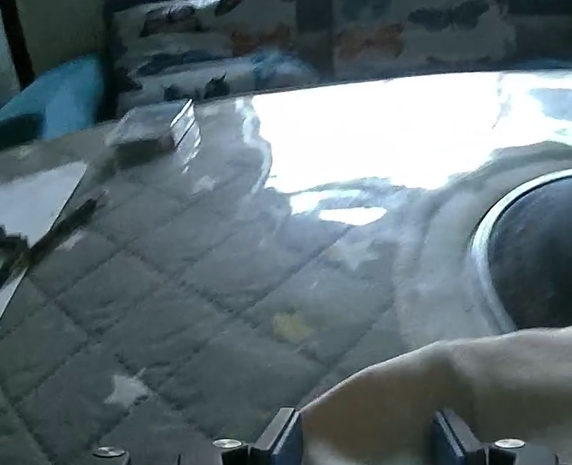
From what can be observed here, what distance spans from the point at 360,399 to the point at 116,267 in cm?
19.4

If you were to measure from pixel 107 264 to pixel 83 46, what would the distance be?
1761 mm

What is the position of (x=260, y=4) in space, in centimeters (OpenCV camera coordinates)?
(-9.6, -71.6, 160.0)

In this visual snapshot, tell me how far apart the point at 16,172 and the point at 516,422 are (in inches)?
18.48

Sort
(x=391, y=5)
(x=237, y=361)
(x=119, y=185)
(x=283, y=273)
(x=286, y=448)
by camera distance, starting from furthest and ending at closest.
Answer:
1. (x=391, y=5)
2. (x=119, y=185)
3. (x=283, y=273)
4. (x=237, y=361)
5. (x=286, y=448)

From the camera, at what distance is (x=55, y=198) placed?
0.390 meters

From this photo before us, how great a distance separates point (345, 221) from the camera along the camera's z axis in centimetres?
30.1

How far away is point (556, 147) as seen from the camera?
0.353 metres

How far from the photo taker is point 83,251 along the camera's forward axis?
0.320 metres

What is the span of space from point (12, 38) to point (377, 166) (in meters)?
1.939

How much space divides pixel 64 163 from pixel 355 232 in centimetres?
29.4

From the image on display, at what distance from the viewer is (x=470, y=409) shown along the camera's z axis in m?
0.152

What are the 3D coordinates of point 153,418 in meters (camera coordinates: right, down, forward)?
(-0.055, 0.072, 0.203)

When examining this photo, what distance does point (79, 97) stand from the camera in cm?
139.0

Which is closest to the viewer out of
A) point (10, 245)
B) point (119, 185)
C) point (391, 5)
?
point (10, 245)

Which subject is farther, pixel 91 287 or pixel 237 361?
pixel 91 287

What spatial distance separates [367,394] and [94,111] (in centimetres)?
150.7

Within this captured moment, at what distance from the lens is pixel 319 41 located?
1689 millimetres

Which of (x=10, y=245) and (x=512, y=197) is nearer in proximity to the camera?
(x=512, y=197)

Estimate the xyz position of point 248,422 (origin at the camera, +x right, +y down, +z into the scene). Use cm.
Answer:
(-1.5, 7.0, 19.4)

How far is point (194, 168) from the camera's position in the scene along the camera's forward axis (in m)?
0.393

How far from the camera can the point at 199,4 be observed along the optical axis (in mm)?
1582

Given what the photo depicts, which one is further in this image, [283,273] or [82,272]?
[82,272]
